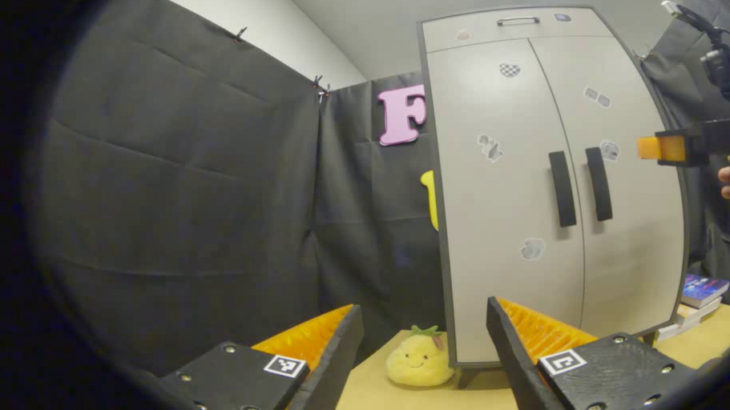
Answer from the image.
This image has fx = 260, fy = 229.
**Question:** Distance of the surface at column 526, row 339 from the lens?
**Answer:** 8.8 centimeters

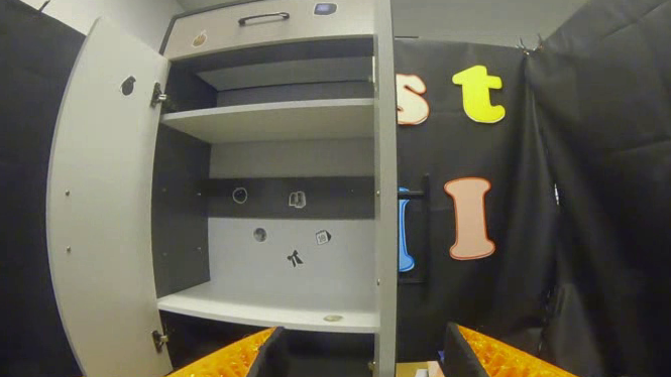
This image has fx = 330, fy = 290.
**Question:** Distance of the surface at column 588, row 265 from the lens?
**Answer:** 41.0 centimeters

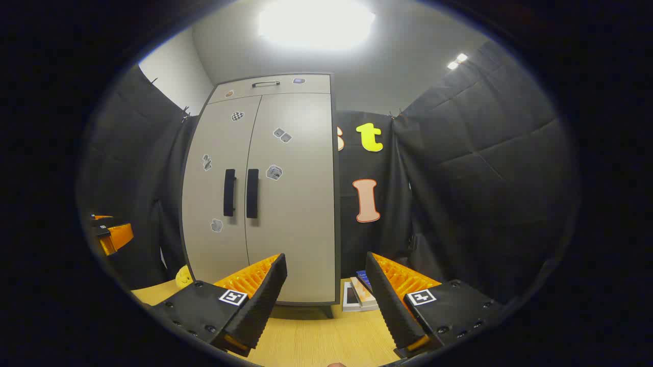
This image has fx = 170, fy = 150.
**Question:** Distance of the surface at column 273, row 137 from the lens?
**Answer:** 46.7 centimeters

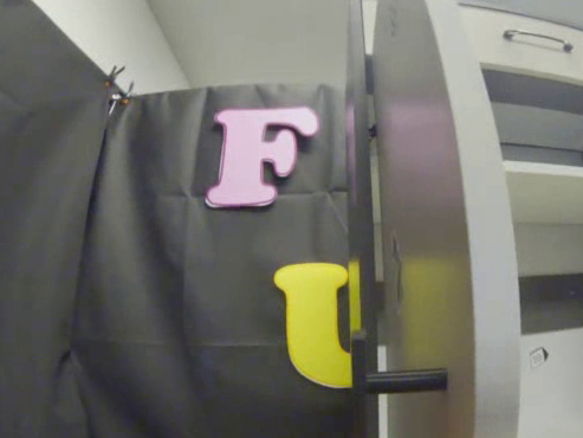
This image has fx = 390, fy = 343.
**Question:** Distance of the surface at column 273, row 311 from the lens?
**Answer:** 48.2 centimeters

